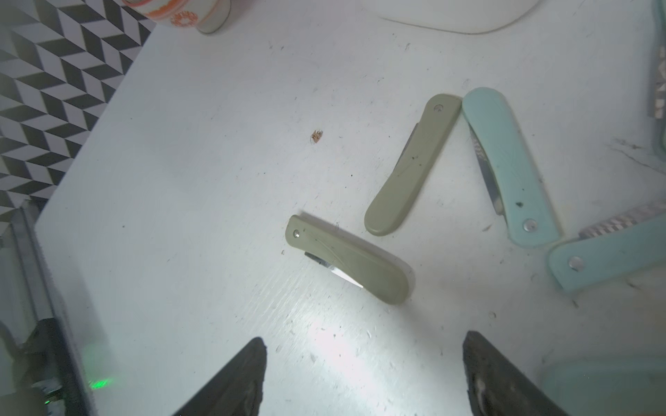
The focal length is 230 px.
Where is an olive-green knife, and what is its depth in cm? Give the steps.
Pixel: (357, 265)
Edges: (287, 225), (408, 293)
Size in pixels = √((408 - 287)² + (293 - 225)²) = 139 px
Physical size ≈ 9.8 cm
Depth = focal length · physical size / size in pixels = 230 · 9.8 / 139 = 16.2 cm
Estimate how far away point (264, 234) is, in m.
0.192
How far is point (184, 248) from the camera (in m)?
0.221
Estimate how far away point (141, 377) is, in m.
0.207
